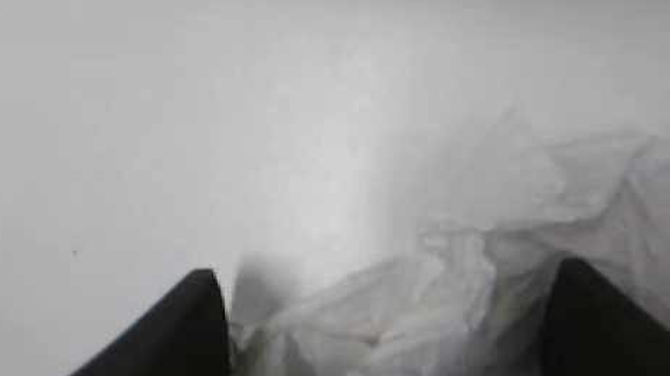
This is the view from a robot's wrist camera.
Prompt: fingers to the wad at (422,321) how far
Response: Around 1.0 cm

